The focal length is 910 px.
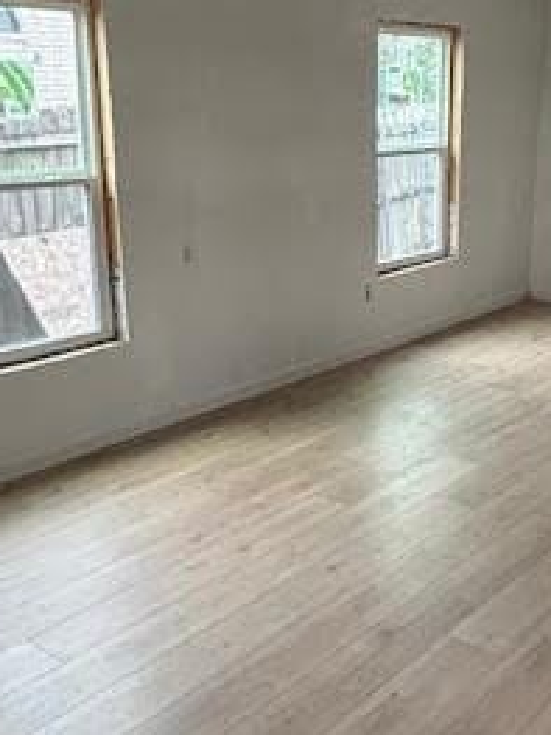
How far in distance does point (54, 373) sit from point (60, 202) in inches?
30.2

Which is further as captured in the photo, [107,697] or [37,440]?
[37,440]

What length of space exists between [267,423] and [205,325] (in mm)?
613

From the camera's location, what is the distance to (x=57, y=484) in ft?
13.5

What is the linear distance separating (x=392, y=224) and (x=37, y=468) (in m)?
2.92

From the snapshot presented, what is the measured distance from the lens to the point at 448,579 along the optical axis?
3133 millimetres

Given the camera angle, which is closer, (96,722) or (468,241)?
(96,722)

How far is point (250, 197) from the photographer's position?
16.1 ft

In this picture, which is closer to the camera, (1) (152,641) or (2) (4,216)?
(1) (152,641)

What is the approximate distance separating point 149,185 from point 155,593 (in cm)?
206

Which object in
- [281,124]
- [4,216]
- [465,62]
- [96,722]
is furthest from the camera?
[465,62]

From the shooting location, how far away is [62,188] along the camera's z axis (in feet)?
13.6

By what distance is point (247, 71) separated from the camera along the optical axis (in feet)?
15.5

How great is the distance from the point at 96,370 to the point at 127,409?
286 mm

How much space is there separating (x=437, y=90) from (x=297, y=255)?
1835 millimetres

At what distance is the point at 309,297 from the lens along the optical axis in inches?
213

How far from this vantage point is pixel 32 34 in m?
3.94

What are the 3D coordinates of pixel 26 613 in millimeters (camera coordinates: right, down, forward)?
(-797, 793, 3073)

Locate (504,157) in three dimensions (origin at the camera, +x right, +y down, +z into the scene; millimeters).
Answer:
(1753, -1604, 6755)

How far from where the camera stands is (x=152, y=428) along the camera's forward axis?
15.4ft

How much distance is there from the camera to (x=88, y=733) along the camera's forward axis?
8.12 ft

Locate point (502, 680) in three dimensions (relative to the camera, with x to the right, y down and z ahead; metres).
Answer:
(0.65, 0.89, 2.58)

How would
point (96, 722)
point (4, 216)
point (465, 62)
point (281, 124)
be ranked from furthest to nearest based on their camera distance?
point (465, 62) → point (281, 124) → point (4, 216) → point (96, 722)
